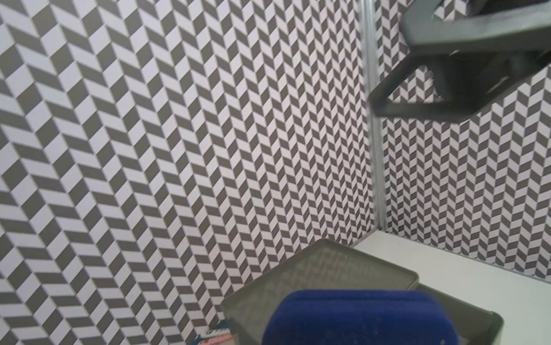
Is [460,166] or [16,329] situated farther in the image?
[460,166]

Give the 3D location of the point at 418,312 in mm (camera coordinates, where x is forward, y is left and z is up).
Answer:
(68, -38, -35)

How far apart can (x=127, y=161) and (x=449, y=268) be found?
72.0cm

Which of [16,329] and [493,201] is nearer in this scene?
[16,329]

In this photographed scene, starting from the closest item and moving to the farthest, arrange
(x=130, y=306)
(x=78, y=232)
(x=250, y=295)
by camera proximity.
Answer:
1. (x=250, y=295)
2. (x=78, y=232)
3. (x=130, y=306)

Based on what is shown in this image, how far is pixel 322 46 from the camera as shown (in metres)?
0.754

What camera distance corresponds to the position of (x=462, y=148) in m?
0.678

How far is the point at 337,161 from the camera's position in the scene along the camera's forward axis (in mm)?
833

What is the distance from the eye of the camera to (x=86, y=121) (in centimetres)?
51.6

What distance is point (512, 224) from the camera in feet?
1.978

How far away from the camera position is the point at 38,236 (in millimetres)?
494

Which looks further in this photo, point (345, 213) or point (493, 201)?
point (345, 213)

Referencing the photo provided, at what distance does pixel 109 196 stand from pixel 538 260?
2.938ft

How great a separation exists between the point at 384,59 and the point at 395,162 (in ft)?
0.915

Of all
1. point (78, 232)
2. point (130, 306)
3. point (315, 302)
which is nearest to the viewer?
point (315, 302)

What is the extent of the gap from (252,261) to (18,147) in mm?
418

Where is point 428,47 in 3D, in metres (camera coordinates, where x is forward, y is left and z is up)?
(0.136, -0.074, 0.056)

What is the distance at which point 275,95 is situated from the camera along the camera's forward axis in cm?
69.1

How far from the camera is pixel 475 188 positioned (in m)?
0.671

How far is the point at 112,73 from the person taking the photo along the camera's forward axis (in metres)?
0.528

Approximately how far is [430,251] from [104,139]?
29.52 inches

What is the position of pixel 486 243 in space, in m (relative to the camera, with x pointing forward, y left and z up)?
(0.671, -0.569, -0.174)

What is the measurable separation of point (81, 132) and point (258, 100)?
1.002 ft
